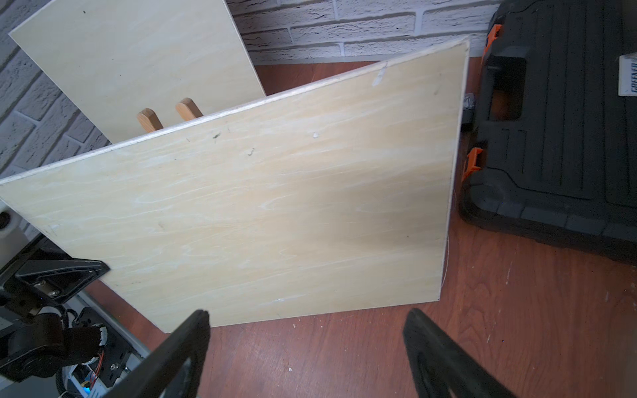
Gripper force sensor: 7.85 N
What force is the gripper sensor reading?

7.85 N

What's the camera depth reading for the black tool case @ (x=558, y=120) (meters)?

0.271

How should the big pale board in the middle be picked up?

Grip it firmly by an edge and keep it steady so it doesn't swing into the things around it.

I wonder if pixel (x=219, y=147) is further away from the camera than pixel (x=227, y=210). Return a boolean.

false

how about pixel (x=559, y=12), is it farther than 0.1 metres from the camera
Return a boolean.

true

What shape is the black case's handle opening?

Roughly rectangular with rounded corners

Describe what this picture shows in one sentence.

A pale wooden board is tilted above a reddish-brown wood floor, with another board near a brick-patterned wall, a black plastic case on the right, and dark gripper fingers at the bottom.

What's the range from the camera to pixel (x=193, y=357) (meters)?

0.084

